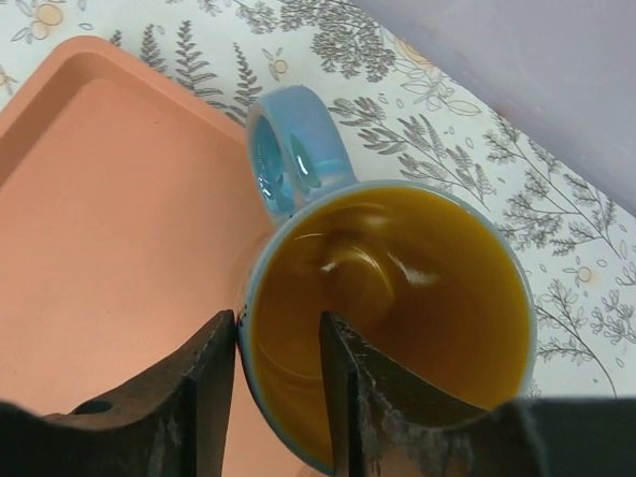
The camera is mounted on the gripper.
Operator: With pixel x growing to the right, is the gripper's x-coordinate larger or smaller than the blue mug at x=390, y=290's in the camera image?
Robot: Smaller
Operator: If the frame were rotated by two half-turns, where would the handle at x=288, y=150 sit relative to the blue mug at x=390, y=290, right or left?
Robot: Left
